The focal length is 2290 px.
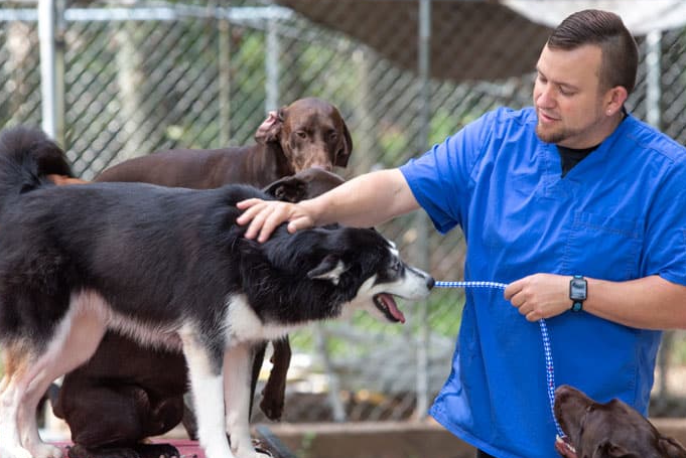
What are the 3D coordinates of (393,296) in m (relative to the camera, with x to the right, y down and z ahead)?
(0.15, 0.21, 7.01)

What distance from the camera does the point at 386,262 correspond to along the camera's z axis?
679 centimetres

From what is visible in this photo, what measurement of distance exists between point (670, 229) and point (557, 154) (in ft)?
1.64

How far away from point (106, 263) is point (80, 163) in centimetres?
1027

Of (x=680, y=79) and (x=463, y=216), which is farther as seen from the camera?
(x=680, y=79)

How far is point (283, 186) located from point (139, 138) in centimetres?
1091

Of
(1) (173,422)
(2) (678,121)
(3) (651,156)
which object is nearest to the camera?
(3) (651,156)

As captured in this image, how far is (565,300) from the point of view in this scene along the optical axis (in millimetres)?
6583

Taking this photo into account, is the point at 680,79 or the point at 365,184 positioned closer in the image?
the point at 365,184

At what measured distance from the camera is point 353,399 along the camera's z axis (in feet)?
60.4

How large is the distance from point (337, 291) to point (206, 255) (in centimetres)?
41

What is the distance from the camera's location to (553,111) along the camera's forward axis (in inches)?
264

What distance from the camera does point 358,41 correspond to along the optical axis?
55.7ft

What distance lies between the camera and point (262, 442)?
8.06 metres

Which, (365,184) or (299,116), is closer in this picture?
(365,184)

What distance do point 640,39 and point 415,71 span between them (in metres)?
1.77

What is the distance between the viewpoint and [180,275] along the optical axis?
6.87 meters

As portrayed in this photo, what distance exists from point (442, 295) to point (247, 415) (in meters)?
13.2

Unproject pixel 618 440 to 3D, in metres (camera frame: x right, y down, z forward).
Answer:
(0.77, 0.59, 6.43)

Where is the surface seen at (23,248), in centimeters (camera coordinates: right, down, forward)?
(-98, 6, 706)

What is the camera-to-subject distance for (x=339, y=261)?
6.65 metres

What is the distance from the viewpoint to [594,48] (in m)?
6.59

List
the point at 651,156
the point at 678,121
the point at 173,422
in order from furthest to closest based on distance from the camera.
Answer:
the point at 678,121 > the point at 173,422 > the point at 651,156
